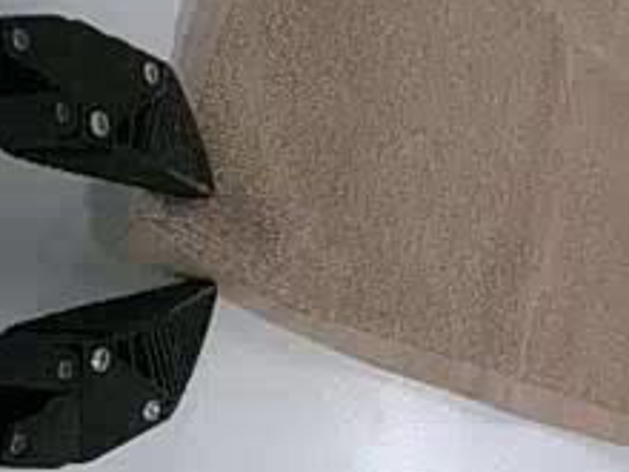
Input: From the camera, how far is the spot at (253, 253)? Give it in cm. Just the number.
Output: 22.0
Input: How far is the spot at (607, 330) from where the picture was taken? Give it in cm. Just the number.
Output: 32.1
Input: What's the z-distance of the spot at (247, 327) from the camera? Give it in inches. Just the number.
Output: 8.8
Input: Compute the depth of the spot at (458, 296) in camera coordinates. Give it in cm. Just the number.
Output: 26.5
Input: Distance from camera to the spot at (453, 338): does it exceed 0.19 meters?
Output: Yes.
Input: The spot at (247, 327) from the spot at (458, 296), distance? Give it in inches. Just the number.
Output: 3.8
